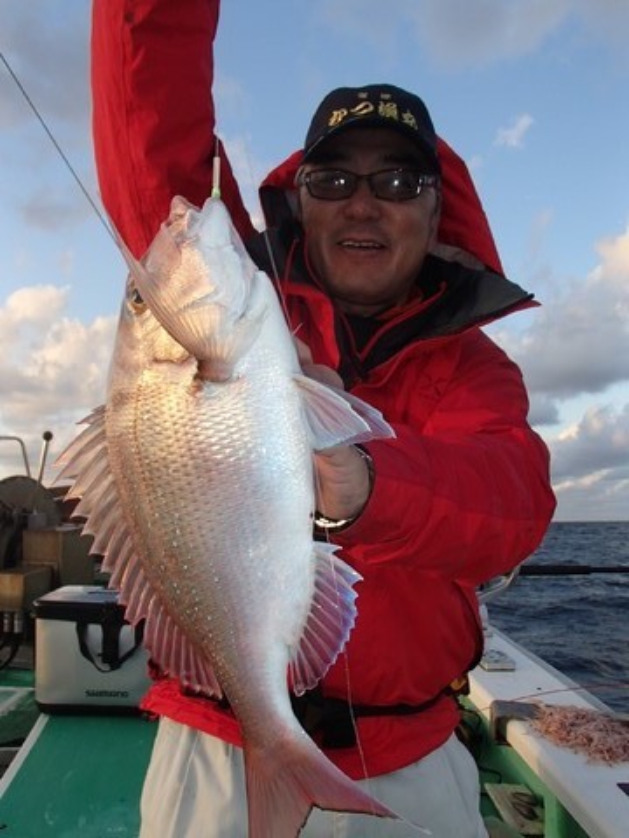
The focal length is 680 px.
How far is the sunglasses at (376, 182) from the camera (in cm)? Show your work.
Edge pixels: (297, 182), (436, 184)
Physical size ≈ 17.3 cm
Size in pixels = √((436 - 297)² + (184 - 182)²) = 139 px
Depth = focal length · physical size / size in pixels = 680 · 17.3 / 139 = 84.6 cm
